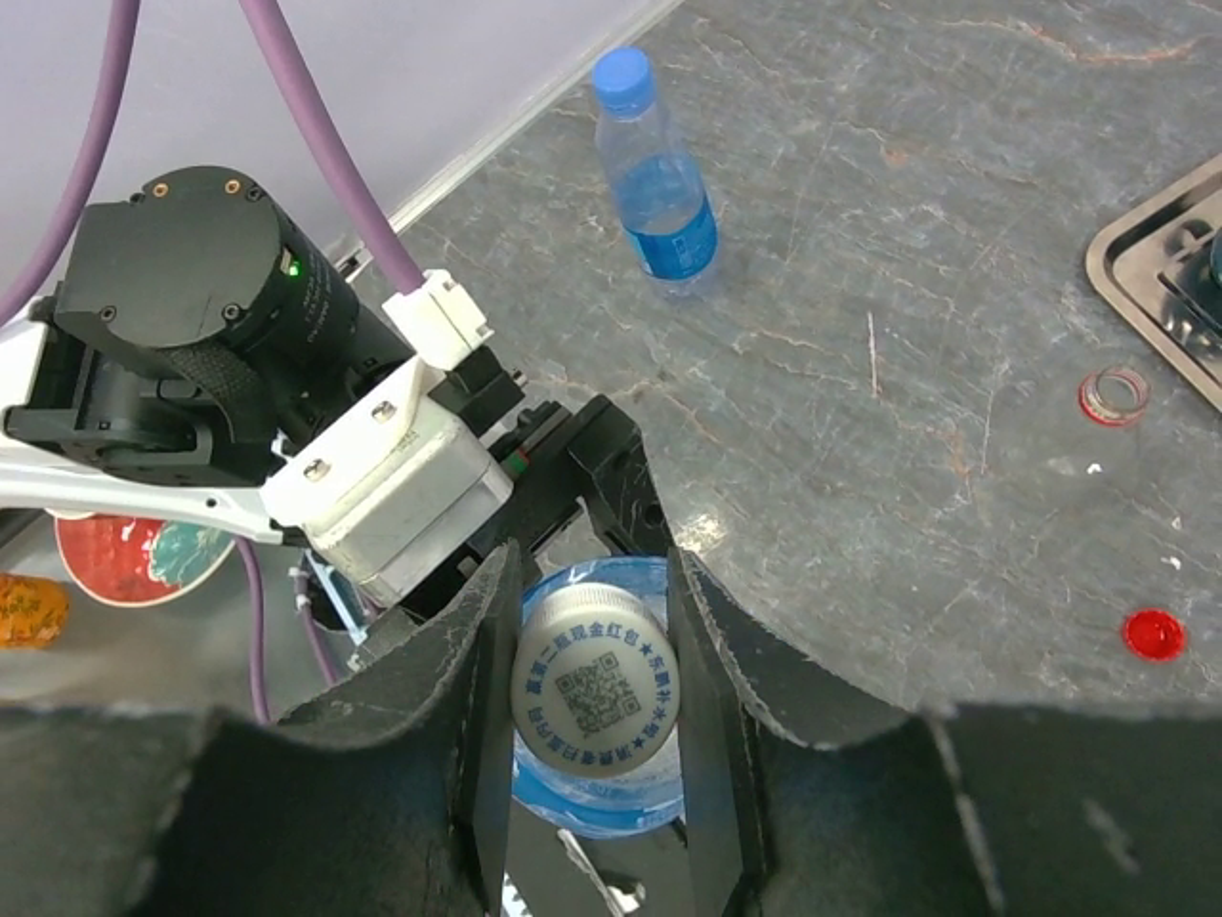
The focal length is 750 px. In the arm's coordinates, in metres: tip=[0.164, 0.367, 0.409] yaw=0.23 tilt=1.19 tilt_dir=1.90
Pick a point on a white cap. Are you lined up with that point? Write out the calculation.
White cap: at (596, 673)
Going straight down, the gripper lands at: (751, 661)
Error right in the image ~ 0.007 m (as if seen from straight overhead; perspective puts the point's pixel left of the landing spot)
Error up in the image ~ -0.022 m
Image right, in the arm's axes = (cos(yaw), sin(yaw)) = (cos(0.23), sin(0.23)) = (0.974, 0.228)
Image up, in the arm's axes = (-sin(yaw), cos(yaw)) = (-0.228, 0.974)
Move = error right * image right + error up * image up = 0.007 * (0.974, 0.228) + (-0.022) * (-0.228, 0.974) = (0.012, -0.020) m
Target = tip + move = (0.164, 0.367) + (0.012, -0.020) = (0.176, 0.347) m
Length of the move = sqrt(0.012**2 + (-0.020)**2) = 0.023 m
Lined up (within 0.02 m)? 0.023 >= 0.02, so no
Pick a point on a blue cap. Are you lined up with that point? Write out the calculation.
Blue cap: at (625, 90)
Going straight down, the gripper lands at: (751, 661)
Error right in the image ~ -0.030 m
Error up in the image ~ 0.285 m
Image right, in the arm's axes = (cos(yaw), sin(yaw)) = (cos(0.23), sin(0.23)) = (0.974, 0.228)
Image up, in the arm's axes = (-sin(yaw), cos(yaw)) = (-0.228, 0.974)
Move = error right * image right + error up * image up = -0.030 * (0.974, 0.228) + 0.285 * (-0.228, 0.974) = (-0.094, 0.271) m
Target = tip + move = (0.164, 0.367) + (-0.094, 0.271) = (0.070, 0.638) m
Length of the move = sqrt((-0.094)**2 + 0.271**2) = 0.287 m
Lined up (within 0.02 m)? 0.287 >= 0.02, so no
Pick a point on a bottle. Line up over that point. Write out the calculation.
Bottle: at (652, 170)
Going straight down, the gripper lands at: (751, 661)
Error right in the image ~ -0.028 m
Error up in the image ~ 0.282 m
Image right, in the arm's axes = (cos(yaw), sin(yaw)) = (cos(0.23), sin(0.23)) = (0.974, 0.228)
Image up, in the arm's axes = (-sin(yaw), cos(yaw)) = (-0.228, 0.974)
Move = error right * image right + error up * image up = -0.028 * (0.974, 0.228) + 0.282 * (-0.228, 0.974) = (-0.092, 0.268) m
Target = tip + move = (0.164, 0.367) + (-0.092, 0.268) = (0.072, 0.635) m
Length of the move = sqrt((-0.092)**2 + 0.268**2) = 0.283 m
Lined up before moving (within 0.02 m)? 0.283 >= 0.02, so no
